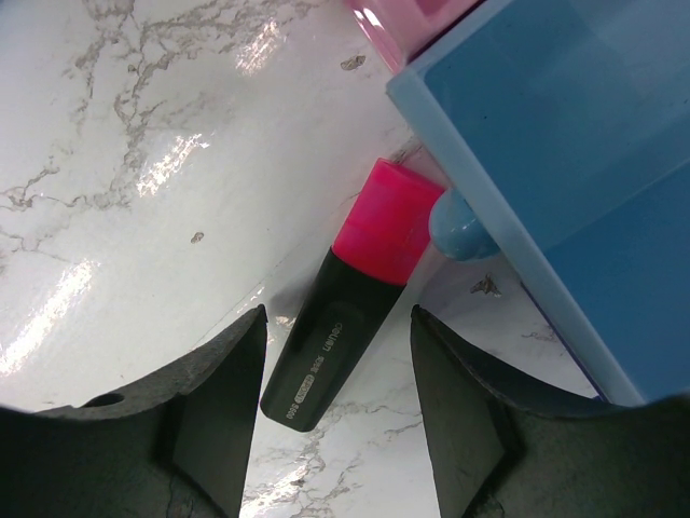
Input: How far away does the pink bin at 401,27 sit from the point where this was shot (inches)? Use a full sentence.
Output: The pink bin at 401,27 lies at roughly 4.7 inches from the camera.
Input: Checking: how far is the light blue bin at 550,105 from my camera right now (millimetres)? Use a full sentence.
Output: From the viewpoint of this photo, the light blue bin at 550,105 is 121 millimetres away.
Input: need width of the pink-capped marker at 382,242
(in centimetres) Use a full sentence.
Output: The breadth of the pink-capped marker at 382,242 is about 2.6 centimetres.
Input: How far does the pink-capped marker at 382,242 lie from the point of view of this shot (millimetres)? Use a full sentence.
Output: Looking through the camera, the pink-capped marker at 382,242 is about 129 millimetres away.
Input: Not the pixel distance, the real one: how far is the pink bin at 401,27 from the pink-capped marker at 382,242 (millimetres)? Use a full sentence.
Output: The Euclidean distance from the pink bin at 401,27 to the pink-capped marker at 382,242 measures 62 millimetres.
